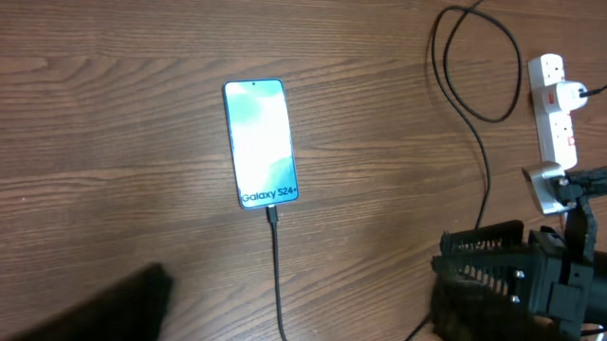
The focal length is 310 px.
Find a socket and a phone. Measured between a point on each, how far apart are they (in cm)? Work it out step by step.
Socket: pixel (546, 66), depth ≈ 53.6 cm
Phone: pixel (253, 98), depth ≈ 38.3 cm
Offset in the image plane ≈ 49.8 cm
Depth offset = 53.6 - 38.3 = 15.3 cm
Straight-line distance = sqrt(offset in the image plane^2 + depth offset^2) = sqrt(49.8^2 + 15.3^2) = 52.1 cm
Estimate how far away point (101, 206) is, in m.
0.333
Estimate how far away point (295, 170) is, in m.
0.405
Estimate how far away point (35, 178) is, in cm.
31.5
